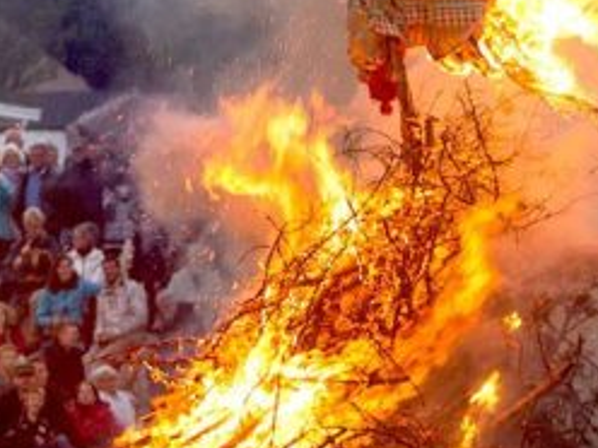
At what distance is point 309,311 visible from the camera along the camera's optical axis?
1466 centimetres

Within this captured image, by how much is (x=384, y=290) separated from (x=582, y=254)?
3.32 ft

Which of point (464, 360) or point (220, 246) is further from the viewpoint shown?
point (220, 246)

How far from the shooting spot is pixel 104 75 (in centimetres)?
5251

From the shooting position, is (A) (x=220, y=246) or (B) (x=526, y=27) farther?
(A) (x=220, y=246)

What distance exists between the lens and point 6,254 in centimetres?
3043

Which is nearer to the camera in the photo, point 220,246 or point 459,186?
point 459,186

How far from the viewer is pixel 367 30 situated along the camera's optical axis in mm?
14962

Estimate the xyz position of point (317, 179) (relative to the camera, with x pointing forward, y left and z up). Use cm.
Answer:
(1523, -8, 21)

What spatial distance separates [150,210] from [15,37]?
1353 inches

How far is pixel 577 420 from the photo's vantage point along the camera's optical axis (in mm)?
15196

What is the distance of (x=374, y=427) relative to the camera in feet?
46.6

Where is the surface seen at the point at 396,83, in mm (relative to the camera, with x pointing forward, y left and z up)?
(14981, -441, 638)

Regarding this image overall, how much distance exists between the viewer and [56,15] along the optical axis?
2122 inches

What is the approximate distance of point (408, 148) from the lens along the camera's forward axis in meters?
14.8

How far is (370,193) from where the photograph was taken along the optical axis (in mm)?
14897

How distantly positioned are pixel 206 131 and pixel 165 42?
971cm

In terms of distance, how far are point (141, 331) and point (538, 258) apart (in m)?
14.9

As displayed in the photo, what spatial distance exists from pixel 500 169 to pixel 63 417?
46.8ft

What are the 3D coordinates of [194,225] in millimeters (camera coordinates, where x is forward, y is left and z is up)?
(30493, 969, -11)

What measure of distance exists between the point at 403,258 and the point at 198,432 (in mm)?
1189
